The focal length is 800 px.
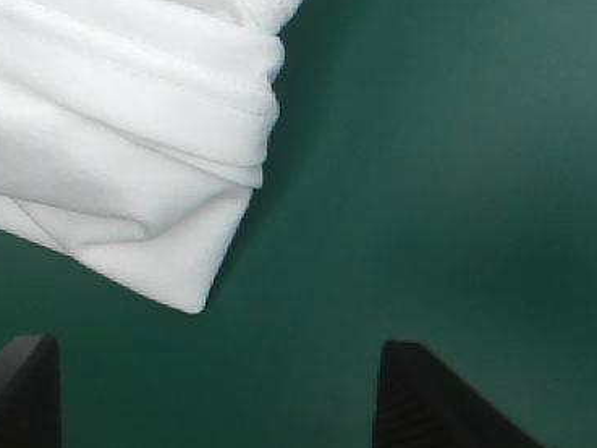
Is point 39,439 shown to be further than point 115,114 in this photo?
No

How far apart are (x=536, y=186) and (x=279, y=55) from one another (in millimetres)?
76

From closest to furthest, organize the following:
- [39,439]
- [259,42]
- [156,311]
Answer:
[39,439]
[259,42]
[156,311]

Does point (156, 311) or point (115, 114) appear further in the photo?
point (156, 311)

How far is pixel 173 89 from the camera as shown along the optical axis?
19.9 centimetres

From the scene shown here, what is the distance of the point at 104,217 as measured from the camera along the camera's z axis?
22.5 centimetres

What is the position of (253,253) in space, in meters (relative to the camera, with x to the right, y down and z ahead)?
(-0.014, 0.009, 0.242)

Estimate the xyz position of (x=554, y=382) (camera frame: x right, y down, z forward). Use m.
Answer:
(0.064, 0.040, 0.217)

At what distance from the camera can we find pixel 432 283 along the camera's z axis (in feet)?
0.741

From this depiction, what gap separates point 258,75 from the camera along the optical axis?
0.196 m

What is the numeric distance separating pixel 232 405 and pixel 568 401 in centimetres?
9.3

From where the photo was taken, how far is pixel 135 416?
0.256 metres

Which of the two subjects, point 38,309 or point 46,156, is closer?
point 46,156

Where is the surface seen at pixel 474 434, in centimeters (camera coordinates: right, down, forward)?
(2.0, 2.4, 9.5)

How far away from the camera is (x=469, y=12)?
22.1 centimetres

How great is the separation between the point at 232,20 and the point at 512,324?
0.353 ft

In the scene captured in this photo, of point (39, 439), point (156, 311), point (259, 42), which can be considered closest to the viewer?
point (39, 439)

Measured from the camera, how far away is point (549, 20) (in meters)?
0.216

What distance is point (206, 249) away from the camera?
0.726ft

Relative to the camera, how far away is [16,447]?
3.82 inches

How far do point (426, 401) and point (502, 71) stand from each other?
0.454 ft

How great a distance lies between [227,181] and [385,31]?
0.210ft

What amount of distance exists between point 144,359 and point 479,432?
0.175 metres
